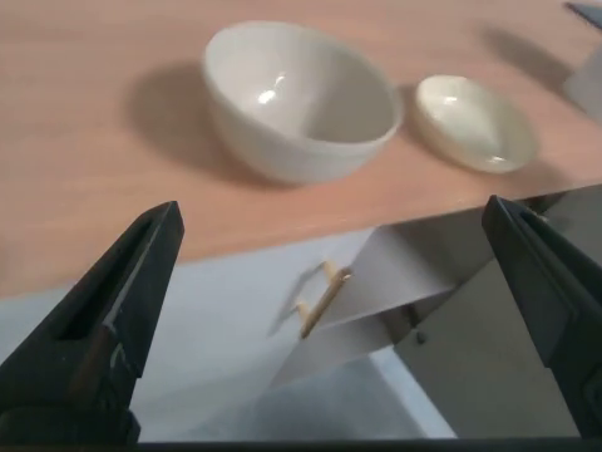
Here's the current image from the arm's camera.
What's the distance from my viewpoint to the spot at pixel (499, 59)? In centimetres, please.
59.9 cm.
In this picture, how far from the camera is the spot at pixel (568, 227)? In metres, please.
0.585 m.
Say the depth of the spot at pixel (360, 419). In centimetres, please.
97.0 cm.
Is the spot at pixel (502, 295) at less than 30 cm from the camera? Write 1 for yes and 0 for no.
0
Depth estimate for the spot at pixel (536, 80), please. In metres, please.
0.597 m.
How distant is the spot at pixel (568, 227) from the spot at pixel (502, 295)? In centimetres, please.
17.8 cm.
